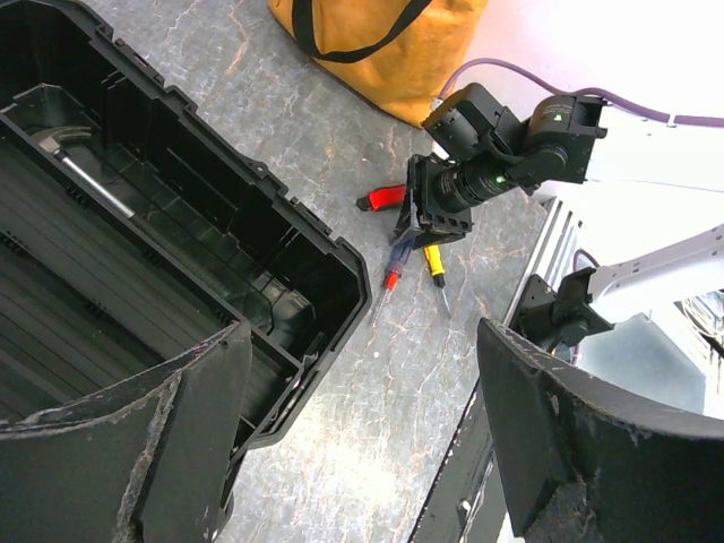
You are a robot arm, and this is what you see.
[INFO] pixel (548,92) observed depth: 72 cm
[INFO] pixel (181,411) observed depth: 9 cm
[INFO] pixel (169,238) observed depth: 48 cm
[INFO] pixel (562,210) observed depth: 87 cm
[INFO] pixel (391,489) observed depth: 52 cm
